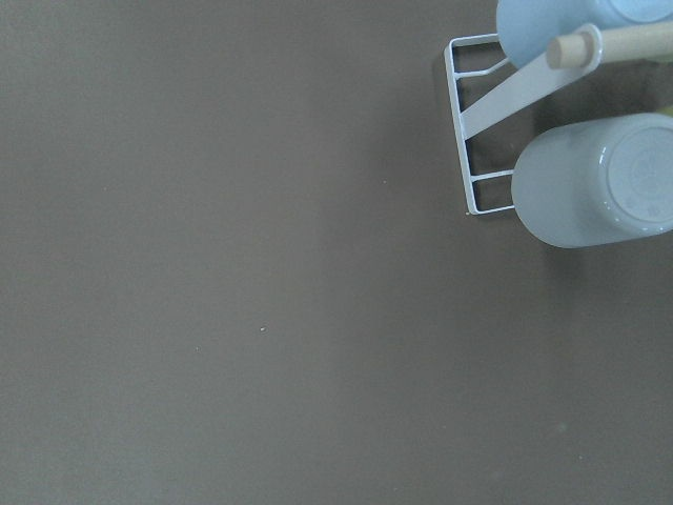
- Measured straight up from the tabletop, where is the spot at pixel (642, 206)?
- 15.9 cm
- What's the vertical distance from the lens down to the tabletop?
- 37.4 cm
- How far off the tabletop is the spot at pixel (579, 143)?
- 13.8 cm
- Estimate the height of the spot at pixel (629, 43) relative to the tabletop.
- 17.3 cm
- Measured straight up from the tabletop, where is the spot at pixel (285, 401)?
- 0.0 cm
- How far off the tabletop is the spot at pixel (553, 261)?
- 0.0 cm
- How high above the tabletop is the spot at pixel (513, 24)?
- 9.8 cm
